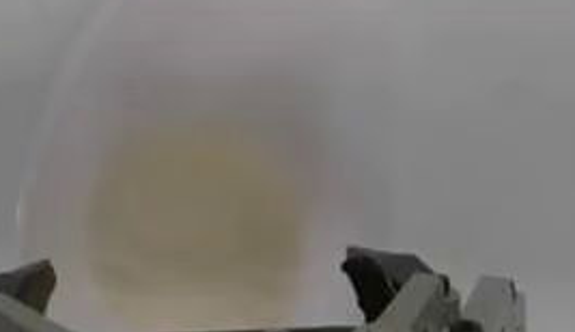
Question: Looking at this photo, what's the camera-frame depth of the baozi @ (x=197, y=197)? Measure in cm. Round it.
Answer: 28 cm

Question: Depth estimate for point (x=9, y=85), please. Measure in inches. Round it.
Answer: 11 in

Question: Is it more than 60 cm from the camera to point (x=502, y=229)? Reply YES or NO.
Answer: NO

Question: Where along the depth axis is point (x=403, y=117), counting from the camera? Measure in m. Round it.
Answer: 0.29 m

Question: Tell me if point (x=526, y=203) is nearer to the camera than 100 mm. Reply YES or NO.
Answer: NO

